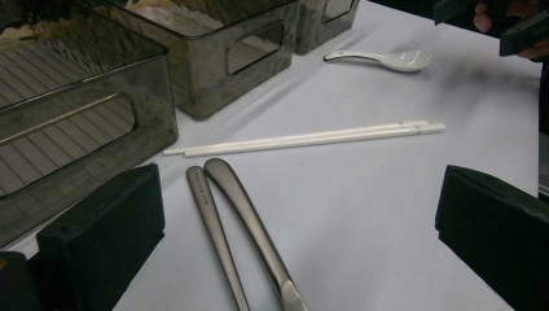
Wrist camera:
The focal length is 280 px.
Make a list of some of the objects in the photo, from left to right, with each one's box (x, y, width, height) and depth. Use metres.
1. transparent grey plastic bin: [0, 1, 177, 247]; 0.154 m
2. transparent grey plastic bin: [87, 0, 212, 121]; 0.224 m
3. white chopstick: [163, 121, 282, 36]; 0.274 m
4. metal cutlery handle: [186, 166, 63, 145]; 0.202 m
5. metal cutlery handle: [205, 158, 102, 153]; 0.211 m
6. transparent grey plastic bin: [294, 0, 66, 54]; 0.344 m
7. white spoon: [324, 51, 110, 22]; 0.350 m

